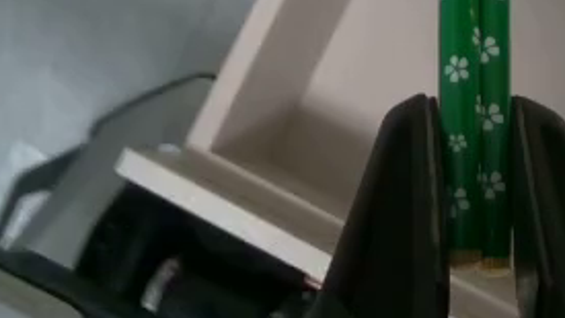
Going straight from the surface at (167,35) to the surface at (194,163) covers 24.2 inches.
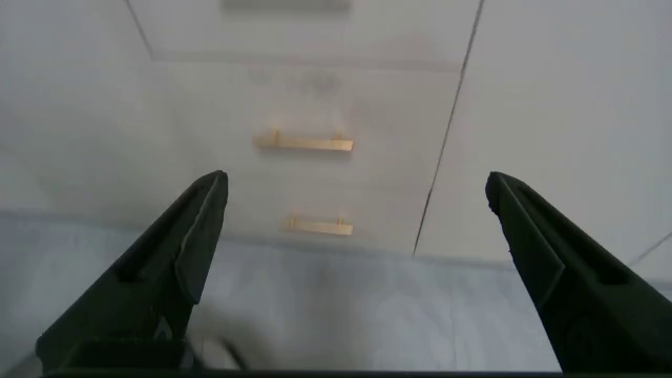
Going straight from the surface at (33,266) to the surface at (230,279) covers 19.8 inches.
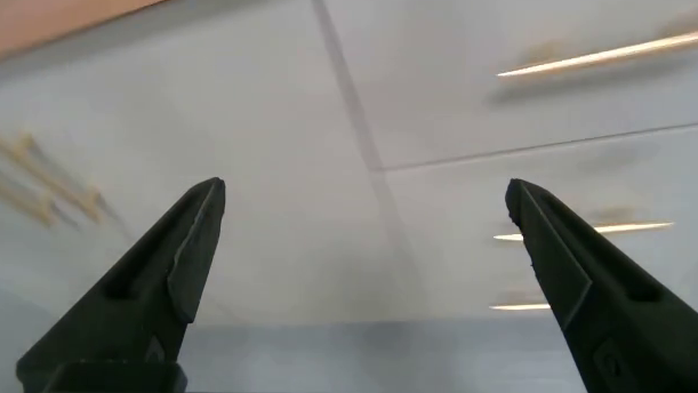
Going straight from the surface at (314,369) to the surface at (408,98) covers 28.0 inches.
